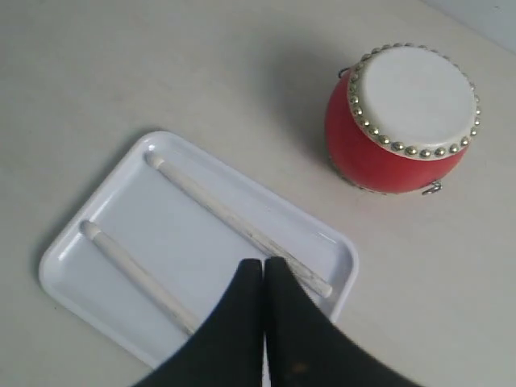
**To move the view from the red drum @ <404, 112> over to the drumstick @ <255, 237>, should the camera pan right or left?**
Left

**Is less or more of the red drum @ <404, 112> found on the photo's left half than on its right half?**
Less

